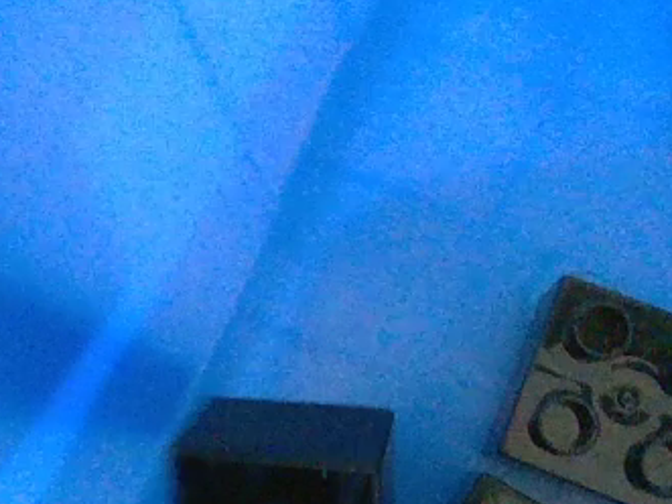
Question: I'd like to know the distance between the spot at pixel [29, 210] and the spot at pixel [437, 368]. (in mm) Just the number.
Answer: 92

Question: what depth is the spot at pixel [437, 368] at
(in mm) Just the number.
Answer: 152

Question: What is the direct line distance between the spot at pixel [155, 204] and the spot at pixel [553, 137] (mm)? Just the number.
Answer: 88

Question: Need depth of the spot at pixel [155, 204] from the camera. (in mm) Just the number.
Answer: 108

